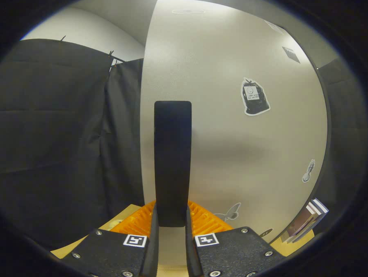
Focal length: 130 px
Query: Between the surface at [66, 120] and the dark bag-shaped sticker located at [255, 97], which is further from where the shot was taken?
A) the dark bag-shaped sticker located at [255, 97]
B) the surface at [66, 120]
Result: B) the surface at [66, 120]
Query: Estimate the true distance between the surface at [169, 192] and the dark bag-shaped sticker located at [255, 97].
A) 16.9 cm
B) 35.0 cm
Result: A) 16.9 cm
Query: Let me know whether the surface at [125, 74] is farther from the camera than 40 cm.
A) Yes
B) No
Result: A) Yes
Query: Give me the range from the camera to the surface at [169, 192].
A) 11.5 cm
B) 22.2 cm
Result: A) 11.5 cm
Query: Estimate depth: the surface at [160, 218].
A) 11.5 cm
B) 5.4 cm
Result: A) 11.5 cm
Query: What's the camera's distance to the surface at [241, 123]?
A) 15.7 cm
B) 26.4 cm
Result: A) 15.7 cm
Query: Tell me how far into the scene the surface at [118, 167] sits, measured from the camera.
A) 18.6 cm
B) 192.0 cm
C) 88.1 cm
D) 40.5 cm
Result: C) 88.1 cm
